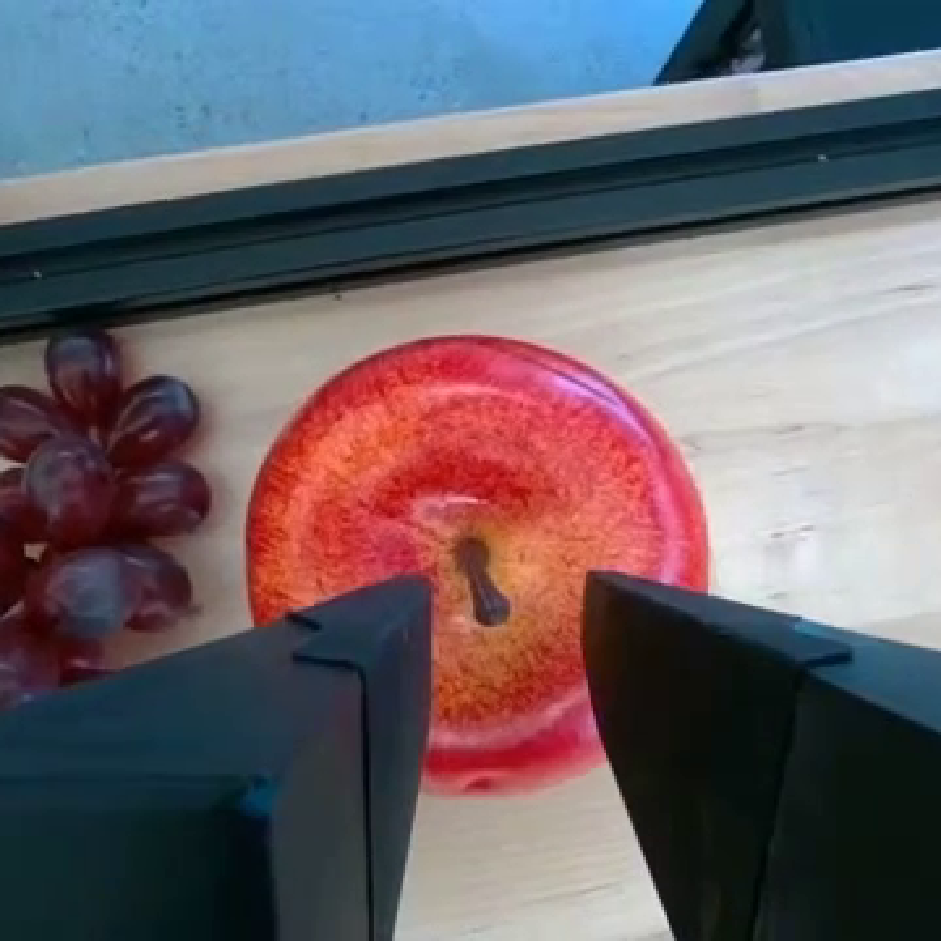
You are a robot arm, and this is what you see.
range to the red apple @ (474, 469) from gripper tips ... 0.03 m.
